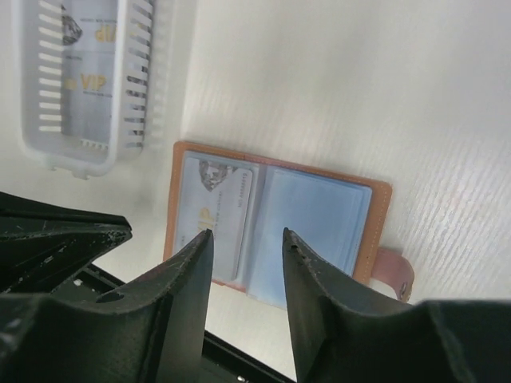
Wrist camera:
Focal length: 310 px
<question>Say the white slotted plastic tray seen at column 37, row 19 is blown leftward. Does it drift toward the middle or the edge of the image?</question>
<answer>the edge</answer>
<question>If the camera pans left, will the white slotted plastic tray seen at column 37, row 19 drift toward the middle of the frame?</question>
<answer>yes</answer>
